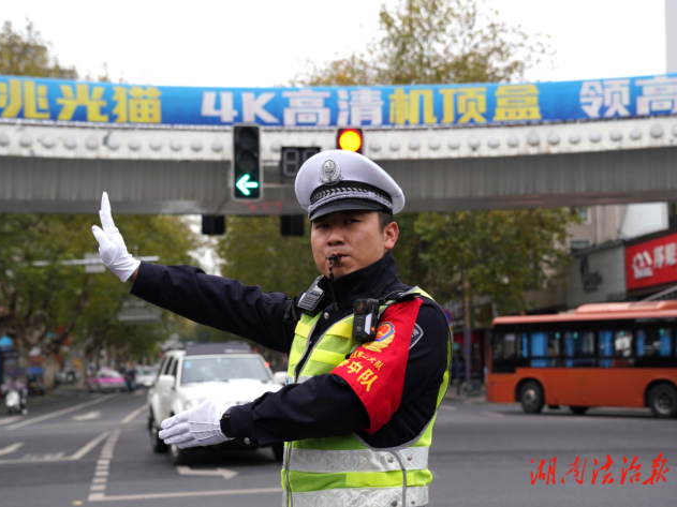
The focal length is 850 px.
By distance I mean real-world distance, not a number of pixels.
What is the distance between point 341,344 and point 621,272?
3289 centimetres

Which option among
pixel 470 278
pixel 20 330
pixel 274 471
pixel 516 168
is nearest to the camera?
pixel 274 471

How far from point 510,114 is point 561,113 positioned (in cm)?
87

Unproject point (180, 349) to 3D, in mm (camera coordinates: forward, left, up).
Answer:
(15697, 2896, -1773)

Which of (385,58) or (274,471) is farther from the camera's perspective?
(385,58)

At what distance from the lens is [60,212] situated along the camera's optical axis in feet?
54.3

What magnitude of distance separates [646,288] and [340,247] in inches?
1221

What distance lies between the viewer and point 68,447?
15.4 meters

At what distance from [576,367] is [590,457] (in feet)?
34.4

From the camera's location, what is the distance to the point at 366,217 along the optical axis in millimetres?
2474

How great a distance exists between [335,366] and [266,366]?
11589 millimetres

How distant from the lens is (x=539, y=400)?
22921 mm

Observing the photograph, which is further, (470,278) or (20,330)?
(20,330)

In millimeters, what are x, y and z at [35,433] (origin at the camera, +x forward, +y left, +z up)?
(19318, 6833, -4071)

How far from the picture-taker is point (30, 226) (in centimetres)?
3620

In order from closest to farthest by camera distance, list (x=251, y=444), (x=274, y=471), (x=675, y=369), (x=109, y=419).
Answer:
(x=251, y=444)
(x=274, y=471)
(x=675, y=369)
(x=109, y=419)

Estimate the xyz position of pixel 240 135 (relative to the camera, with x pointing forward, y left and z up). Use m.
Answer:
(11.79, 1.35, 1.63)

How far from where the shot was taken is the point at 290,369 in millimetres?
2483

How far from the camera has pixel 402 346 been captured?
217 cm

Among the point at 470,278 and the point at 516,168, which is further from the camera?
the point at 470,278

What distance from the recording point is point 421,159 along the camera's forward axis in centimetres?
1521

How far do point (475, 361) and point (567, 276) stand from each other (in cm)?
1285

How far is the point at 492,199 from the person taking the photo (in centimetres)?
1595
